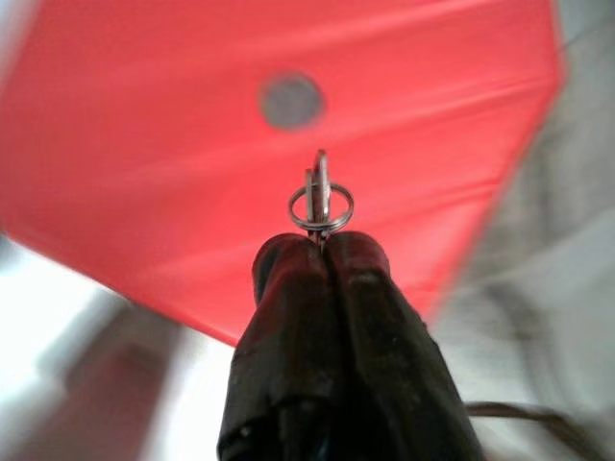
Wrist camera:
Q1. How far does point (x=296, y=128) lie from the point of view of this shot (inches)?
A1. Around 9.2 inches

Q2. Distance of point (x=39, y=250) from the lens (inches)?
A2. Around 9.1 inches

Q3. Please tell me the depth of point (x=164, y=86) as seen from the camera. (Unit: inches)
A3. Around 8.8 inches

